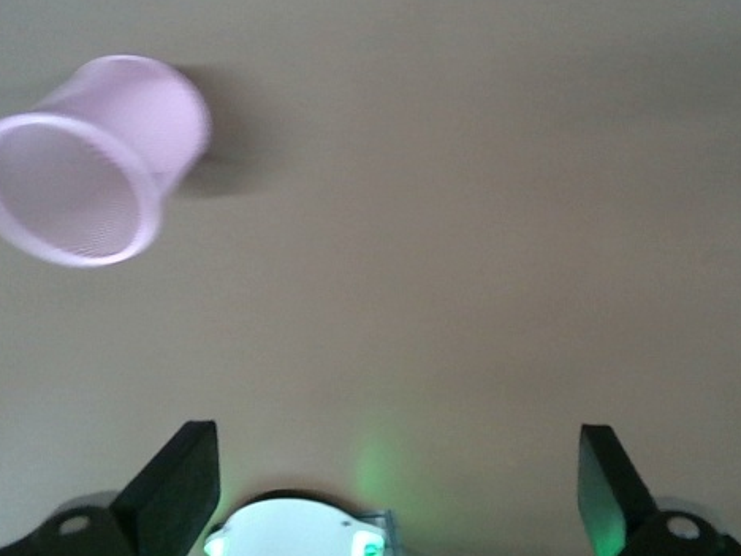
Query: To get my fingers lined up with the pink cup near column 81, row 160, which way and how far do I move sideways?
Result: About 21.7 centimetres to the left, I think.
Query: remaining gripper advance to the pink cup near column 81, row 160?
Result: Around 23.3 centimetres forward.
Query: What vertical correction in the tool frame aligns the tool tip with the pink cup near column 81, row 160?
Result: A correction of 8.6 centimetres up.
